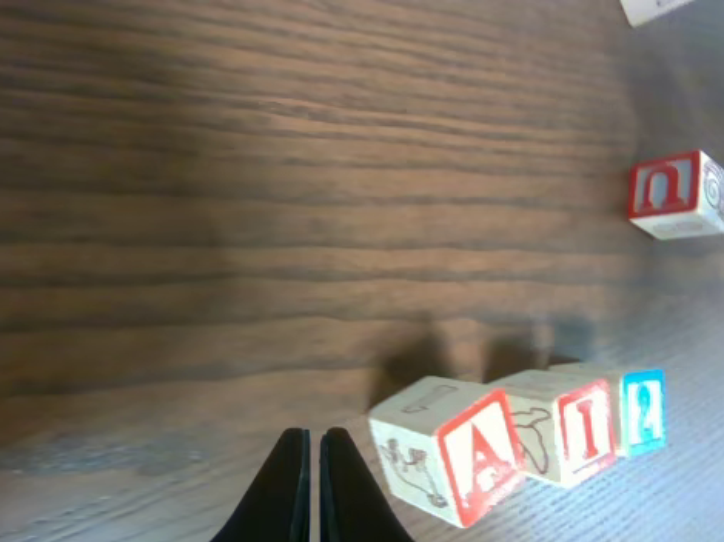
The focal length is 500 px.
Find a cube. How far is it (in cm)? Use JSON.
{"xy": [559, 401], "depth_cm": 15.8}
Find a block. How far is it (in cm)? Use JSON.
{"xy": [447, 444], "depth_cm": 13.2}
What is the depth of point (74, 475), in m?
0.115
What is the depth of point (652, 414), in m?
0.185
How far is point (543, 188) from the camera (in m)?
0.209
